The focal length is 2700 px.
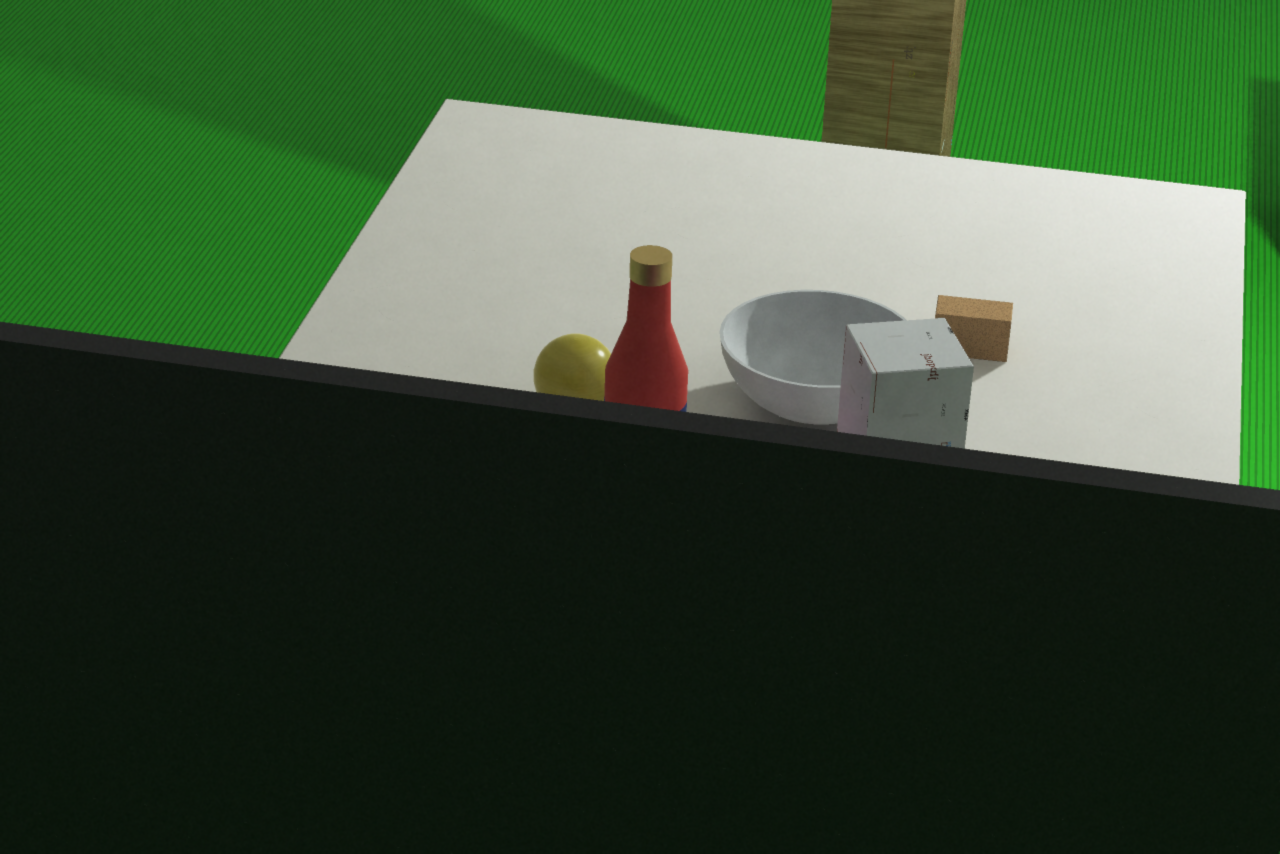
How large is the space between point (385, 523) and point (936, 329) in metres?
0.497

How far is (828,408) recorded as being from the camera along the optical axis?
6.903 ft

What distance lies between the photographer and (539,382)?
2.125 m

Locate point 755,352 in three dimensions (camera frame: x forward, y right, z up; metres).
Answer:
(2.207, 0.094, 0.061)

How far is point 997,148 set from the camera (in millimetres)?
4246

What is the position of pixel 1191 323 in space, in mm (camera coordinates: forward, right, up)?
(2320, 473, 89)

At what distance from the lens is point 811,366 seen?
7.286 ft

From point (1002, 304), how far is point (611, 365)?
1.512 feet

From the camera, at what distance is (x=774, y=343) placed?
222.0cm

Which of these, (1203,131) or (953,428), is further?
(1203,131)

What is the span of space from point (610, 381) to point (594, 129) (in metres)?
0.730

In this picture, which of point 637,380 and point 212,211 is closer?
point 637,380

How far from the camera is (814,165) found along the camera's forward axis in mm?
2563

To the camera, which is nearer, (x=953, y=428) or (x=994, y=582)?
(x=994, y=582)

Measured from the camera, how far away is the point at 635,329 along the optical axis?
1913mm

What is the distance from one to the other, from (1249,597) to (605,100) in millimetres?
3000

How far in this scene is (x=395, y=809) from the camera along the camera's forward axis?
163.6cm
